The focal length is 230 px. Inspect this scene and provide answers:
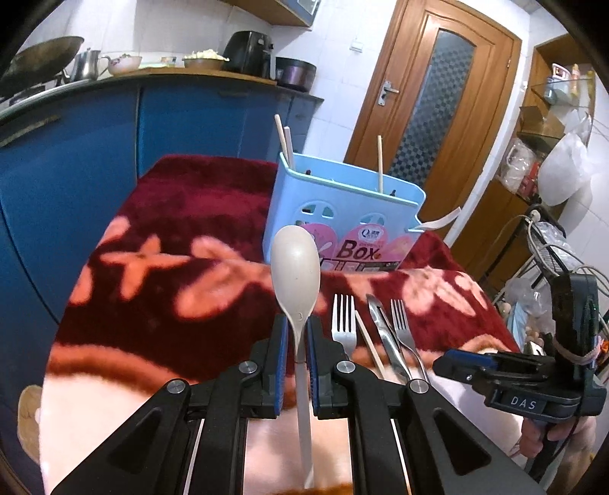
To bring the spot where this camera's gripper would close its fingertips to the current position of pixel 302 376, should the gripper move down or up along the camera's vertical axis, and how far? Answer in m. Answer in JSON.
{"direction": "down", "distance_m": 0.024}

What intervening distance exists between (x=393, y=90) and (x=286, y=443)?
1.588 meters

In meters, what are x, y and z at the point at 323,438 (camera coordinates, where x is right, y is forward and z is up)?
(0.016, 0.126, -0.121)

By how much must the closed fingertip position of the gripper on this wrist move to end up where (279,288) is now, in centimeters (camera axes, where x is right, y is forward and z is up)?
(-1.1, 0.0, 2.0)

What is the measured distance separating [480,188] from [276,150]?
1.281m

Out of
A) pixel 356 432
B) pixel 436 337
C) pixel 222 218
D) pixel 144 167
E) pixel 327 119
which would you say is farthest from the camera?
pixel 327 119

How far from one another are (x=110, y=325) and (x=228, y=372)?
5.69 inches

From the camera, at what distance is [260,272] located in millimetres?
231

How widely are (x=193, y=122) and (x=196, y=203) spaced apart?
1.490ft

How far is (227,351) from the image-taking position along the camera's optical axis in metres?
0.161

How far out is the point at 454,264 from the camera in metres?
0.373

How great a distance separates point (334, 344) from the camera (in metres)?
0.098

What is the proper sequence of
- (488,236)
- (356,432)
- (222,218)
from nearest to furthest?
(356,432), (222,218), (488,236)

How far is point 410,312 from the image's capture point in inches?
9.47

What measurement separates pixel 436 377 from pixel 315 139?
5.129ft

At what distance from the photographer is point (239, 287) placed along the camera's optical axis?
20.9 cm

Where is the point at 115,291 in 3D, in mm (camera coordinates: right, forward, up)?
(-165, 163, -27)

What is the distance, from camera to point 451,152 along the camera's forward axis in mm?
1124

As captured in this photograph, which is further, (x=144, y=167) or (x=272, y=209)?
(x=144, y=167)

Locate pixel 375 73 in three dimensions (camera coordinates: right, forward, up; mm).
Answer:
(464, 1040, 1142)

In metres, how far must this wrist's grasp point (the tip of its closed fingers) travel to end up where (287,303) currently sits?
0.013

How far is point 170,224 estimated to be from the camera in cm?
25.8

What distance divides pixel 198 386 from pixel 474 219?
1.529 meters

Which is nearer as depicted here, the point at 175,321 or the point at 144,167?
the point at 175,321

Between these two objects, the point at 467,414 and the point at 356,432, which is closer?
the point at 356,432

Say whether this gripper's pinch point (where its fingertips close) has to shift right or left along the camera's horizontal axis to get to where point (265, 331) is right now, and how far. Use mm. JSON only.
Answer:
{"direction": "left", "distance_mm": 27}

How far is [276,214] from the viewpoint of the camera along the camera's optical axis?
0.222 m
